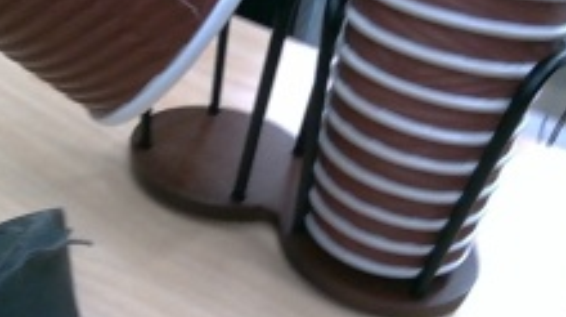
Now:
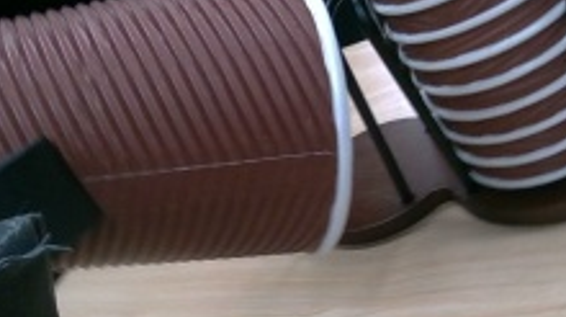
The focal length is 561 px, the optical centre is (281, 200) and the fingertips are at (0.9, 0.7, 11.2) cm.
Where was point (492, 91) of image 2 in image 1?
[381, 161]
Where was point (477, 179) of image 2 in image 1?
[308, 223]
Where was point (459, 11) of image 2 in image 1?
[413, 73]
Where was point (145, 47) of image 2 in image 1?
out of view
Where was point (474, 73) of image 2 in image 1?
[380, 134]
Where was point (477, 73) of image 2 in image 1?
[382, 136]
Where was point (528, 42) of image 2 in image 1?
[440, 145]
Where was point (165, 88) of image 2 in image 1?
out of view
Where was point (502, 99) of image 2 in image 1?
[383, 173]
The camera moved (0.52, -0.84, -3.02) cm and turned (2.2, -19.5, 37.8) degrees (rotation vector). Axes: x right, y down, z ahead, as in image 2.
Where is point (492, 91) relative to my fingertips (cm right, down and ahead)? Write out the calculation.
Match in image 1: (381, 161)
Lens distortion: small
Without the rotation = (381, 161) rotated by (-2.2, 19.5, -37.8) degrees = (538, 53)
Parallax in x = 538 - 492 = 46 px
Pixels from centre = 538 - 281 = 257 px
Depth = (focal length * move right - pixels from centre * move ahead) / parallax = (561 * 0.52 - 257 * (-3.02)) / 46 = (291.72 - (-776.14)) / 46 = 1067.86 / 46 = 23.2 cm
Right of the camera = (x - centre x) * depth / focal length = (492 - 281) * 23.2 / 561 = 8.7 cm
Down from the camera = (y - centre y) * depth / focal length = (91 - 200) * 23.2 / 561 = -4.5 cm
From the fingertips = (right, down, depth) - fingertips = (8.7, -4.5, 23.2) - (0.9, 0.7, 11.2) = (7.8, -5.2, 12.0) cm
Between the fingers? no
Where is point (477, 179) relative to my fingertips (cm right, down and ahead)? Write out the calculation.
Match in image 1: (308, 223)
Lens distortion: small
Without the rotation = (308, 223) rotated by (-2.2, 19.5, -37.8) degrees = (513, 158)
Parallax in x = 513 - 477 = 36 px
Pixels from centre = 513 - 281 = 232 px
Depth = (focal length * move right - pixels from centre * move ahead) / parallax = (561 * 0.52 - 232 * (-3.02)) / 36 = (291.72 - (-700.64)) / 36 = 992.36 / 36 = 27.6 cm
Right of the camera = (x - centre x) * depth / focal length = (477 - 281) * 27.6 / 561 = 9.6 cm
Down from the camera = (y - centre y) * depth / focal length = (179 - 200) * 27.6 / 561 = -1.0 cm
From the fingertips = (right, down, depth) - fingertips = (9.6, -1.0, 27.6) - (0.9, 0.7, 11.2) = (8.7, -1.7, 16.4) cm
Between the fingers? no
